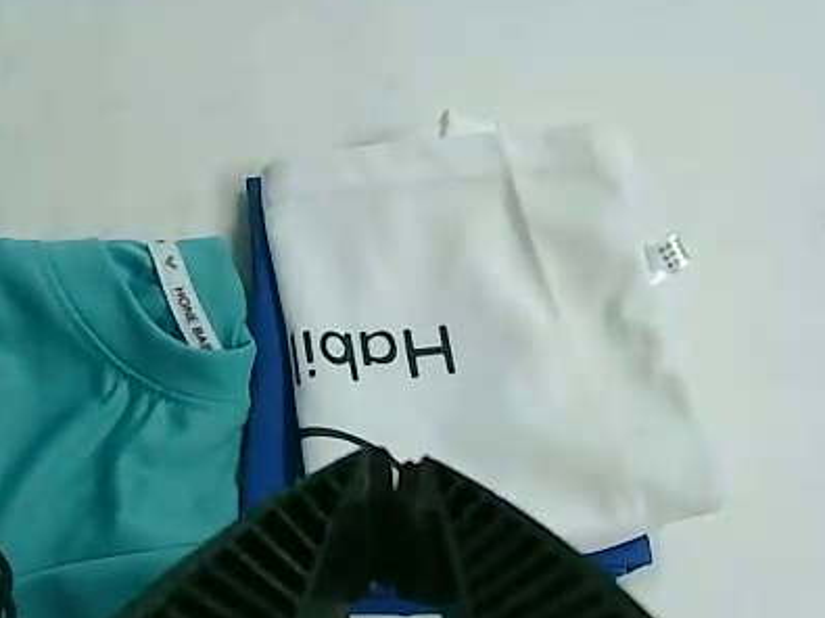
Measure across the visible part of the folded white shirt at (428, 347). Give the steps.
Real span ≈ 13.4 cm
Endpoints: (290, 371), (655, 310)
Apparent span = √((655 − 290)² + (371 − 310)²) = 370 px
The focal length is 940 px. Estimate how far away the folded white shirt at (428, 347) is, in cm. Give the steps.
Distance = focal length × real span ÷ apparent span = 940 × 13.4 ÷ 370 = 34.0 cm
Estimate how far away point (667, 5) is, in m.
0.465
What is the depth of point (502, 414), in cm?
33.2
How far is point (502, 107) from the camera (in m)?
0.422
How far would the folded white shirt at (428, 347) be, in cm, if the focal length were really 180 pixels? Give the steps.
Distance = focal length × real span ÷ apparent span = 180 × 13.4 ÷ 370 = 6.5 cm
